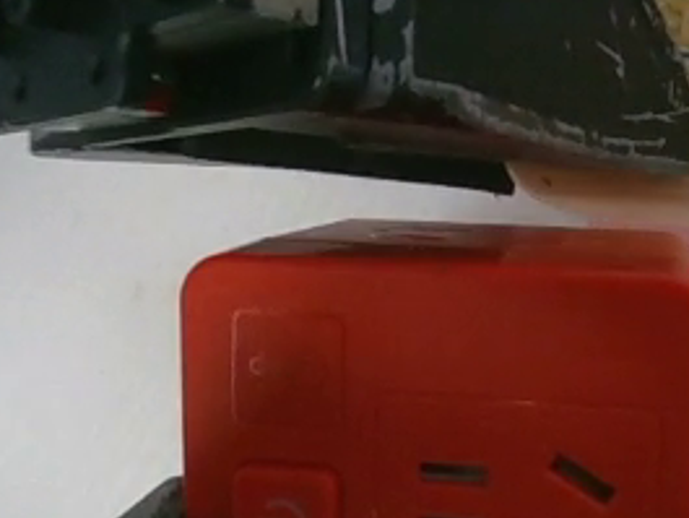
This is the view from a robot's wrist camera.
(1) Determine whether point (458, 370) or point (557, 40) is closer to the camera.
Solution: point (458, 370)
(2) Point (557, 40) is how far from point (144, 428), in mm? Just the number.
Solution: 187
(3) How far would I have to move to get from point (458, 370) to point (289, 313) in a straight line, in mm? Just the number.
Solution: 19
(4) How far does point (237, 113) sit from point (661, 167), in mm? Just the number.
Solution: 76
